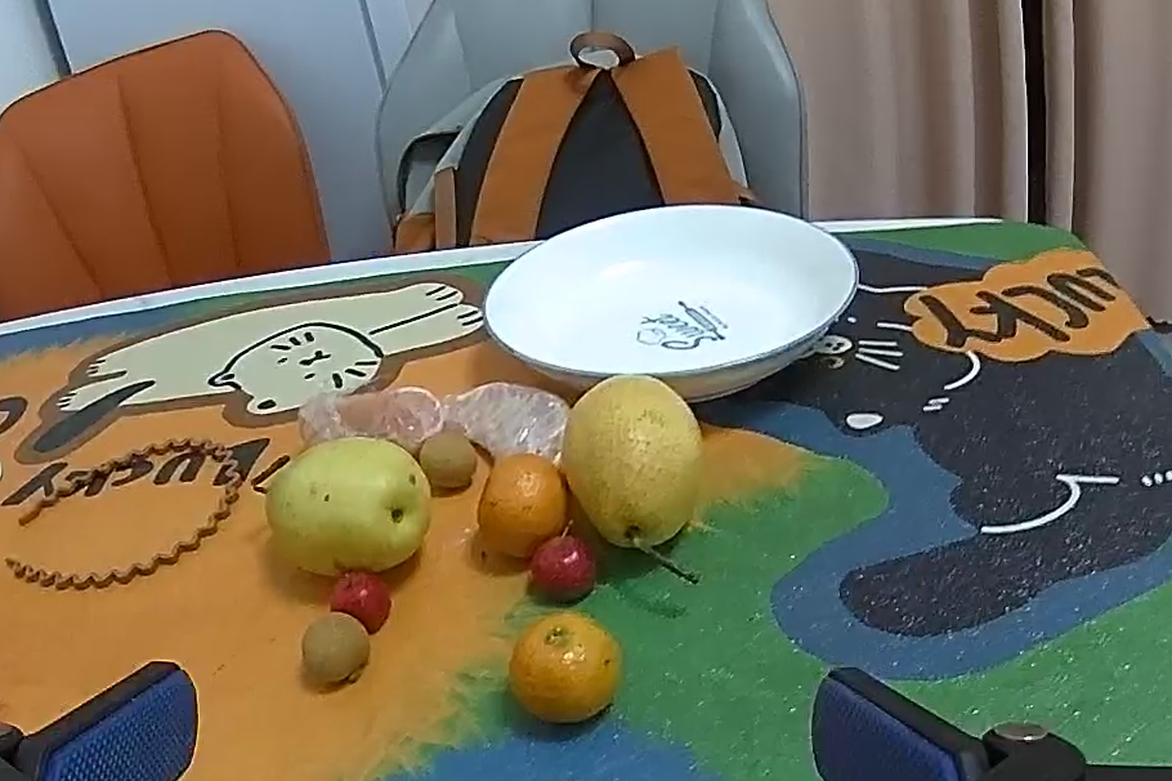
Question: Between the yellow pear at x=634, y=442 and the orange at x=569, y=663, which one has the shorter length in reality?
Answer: the orange

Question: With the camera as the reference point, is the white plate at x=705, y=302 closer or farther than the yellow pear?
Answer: farther

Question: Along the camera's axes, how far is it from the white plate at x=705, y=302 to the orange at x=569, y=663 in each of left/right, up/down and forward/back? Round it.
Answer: 0.10 metres to the left, 0.16 metres down, 0.23 metres back

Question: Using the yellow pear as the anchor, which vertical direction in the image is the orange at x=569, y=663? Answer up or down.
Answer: down

